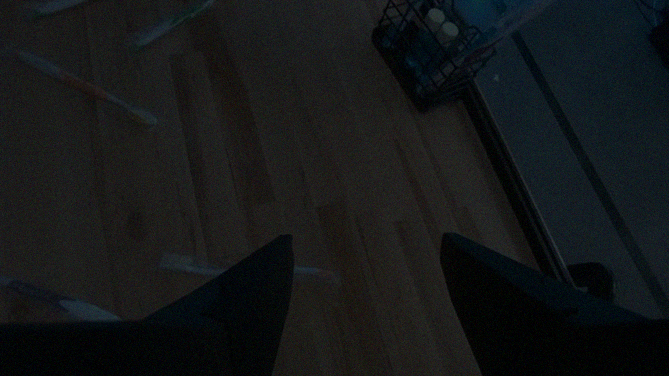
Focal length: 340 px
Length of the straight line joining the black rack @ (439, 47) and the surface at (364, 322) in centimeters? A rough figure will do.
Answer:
approximately 36cm
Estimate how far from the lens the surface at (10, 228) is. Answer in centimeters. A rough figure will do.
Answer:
approximately 34cm
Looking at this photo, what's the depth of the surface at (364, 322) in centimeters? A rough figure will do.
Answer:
approximately 39cm
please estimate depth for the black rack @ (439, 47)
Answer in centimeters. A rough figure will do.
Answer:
approximately 44cm
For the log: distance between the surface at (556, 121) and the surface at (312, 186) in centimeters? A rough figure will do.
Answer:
approximately 183cm
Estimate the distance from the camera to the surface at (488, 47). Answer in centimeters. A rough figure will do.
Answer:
approximately 40cm
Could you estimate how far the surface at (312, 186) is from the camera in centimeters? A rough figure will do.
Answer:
approximately 43cm
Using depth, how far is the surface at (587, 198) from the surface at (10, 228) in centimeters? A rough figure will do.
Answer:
approximately 202cm
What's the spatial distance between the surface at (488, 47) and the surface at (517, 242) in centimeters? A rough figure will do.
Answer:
approximately 26cm
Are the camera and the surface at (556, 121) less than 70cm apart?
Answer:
no
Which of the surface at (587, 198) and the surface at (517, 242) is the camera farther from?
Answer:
the surface at (587, 198)
